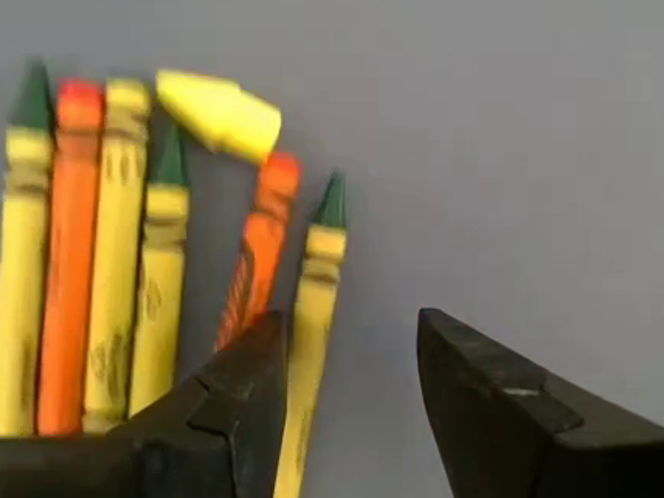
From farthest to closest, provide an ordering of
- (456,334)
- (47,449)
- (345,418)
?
(345,418)
(456,334)
(47,449)

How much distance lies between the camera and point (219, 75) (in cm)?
10.6

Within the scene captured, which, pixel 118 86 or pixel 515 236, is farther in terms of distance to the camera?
pixel 515 236

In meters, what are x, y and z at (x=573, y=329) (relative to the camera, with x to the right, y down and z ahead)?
(0.064, 0.022, 0.138)

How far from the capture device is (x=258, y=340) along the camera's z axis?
88mm

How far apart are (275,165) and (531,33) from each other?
72mm

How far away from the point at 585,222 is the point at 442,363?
7.1 centimetres

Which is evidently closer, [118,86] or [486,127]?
[118,86]

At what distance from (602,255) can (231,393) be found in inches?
4.39

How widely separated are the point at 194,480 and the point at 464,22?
0.372 ft

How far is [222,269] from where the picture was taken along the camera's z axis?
110 mm

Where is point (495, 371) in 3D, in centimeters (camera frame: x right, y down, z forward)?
(2.4, 1.8, 7.6)

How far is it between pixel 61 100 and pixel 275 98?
4.3 cm

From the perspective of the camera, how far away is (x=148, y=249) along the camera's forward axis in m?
0.100

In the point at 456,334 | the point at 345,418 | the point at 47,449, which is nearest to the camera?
the point at 47,449

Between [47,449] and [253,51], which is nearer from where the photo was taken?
[47,449]

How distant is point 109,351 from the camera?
0.099 m

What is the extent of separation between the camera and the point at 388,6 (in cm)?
11.5

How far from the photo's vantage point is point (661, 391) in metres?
0.148

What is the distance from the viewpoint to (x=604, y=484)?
0.162 feet

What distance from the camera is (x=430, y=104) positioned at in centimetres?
12.0

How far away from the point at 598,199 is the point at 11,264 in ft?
0.454

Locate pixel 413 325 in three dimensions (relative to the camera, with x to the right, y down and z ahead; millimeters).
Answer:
(20, 19, 124)
